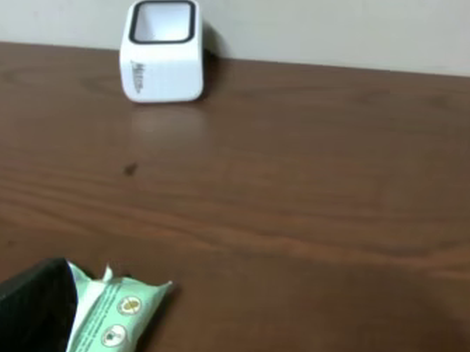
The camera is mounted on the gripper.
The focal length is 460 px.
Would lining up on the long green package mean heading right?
No.
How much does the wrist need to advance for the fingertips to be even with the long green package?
I'd say 11.8 cm.
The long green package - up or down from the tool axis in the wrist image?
The answer is down.
